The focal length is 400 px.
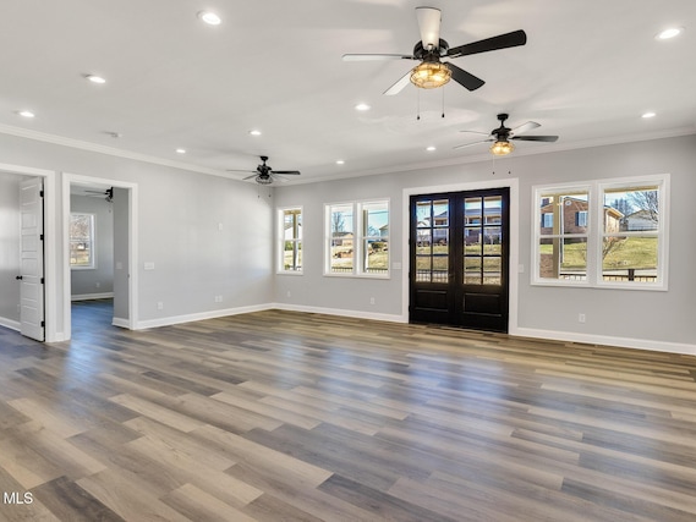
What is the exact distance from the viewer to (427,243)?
23.7 ft

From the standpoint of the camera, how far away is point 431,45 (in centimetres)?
266

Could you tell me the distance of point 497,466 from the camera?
2.40 m

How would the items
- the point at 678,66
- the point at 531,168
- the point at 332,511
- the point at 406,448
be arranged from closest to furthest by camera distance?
the point at 332,511, the point at 406,448, the point at 678,66, the point at 531,168

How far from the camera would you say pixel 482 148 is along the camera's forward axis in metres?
6.07

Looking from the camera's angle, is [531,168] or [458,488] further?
[531,168]

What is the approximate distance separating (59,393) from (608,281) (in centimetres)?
672

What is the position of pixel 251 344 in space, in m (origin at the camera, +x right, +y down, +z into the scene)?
(-1.38, 1.19, 5.72)

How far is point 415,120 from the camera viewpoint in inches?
192

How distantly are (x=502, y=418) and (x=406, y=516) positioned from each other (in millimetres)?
1476

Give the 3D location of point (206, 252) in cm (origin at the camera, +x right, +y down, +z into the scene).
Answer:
(-276, -17, 783)

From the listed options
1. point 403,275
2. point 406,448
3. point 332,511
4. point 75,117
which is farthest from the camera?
point 403,275

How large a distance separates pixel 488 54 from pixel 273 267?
697 centimetres

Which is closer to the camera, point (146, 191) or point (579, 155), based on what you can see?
point (579, 155)

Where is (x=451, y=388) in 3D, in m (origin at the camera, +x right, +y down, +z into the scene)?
(1.01, 1.23, 3.81)

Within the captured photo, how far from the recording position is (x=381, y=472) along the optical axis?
7.71 feet

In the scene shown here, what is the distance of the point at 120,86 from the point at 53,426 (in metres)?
3.09

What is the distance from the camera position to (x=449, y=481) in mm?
2253

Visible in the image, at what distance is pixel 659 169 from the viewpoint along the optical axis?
5.19 m

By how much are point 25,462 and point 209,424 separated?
1083 mm

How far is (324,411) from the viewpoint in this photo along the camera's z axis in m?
3.28

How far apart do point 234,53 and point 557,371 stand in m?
4.51

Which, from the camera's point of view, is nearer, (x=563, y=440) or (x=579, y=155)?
(x=563, y=440)
